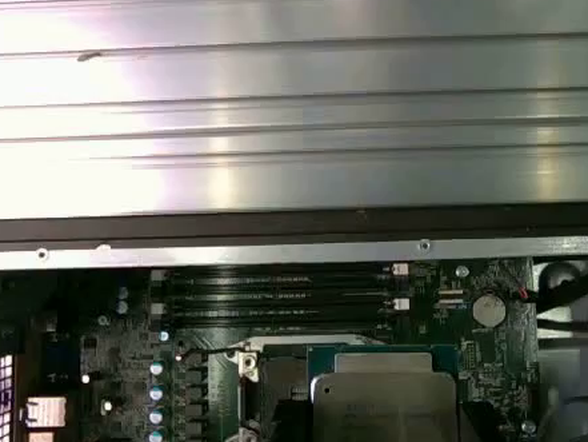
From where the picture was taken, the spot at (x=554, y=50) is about 34.7 centimetres away.
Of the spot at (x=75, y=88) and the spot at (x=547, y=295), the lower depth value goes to the spot at (x=547, y=295).
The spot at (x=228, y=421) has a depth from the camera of 33.5 centimetres.
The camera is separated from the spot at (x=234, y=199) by 37.2 centimetres.
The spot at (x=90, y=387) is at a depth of 34.5 centimetres.
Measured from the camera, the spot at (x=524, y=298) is 31.0 centimetres away.
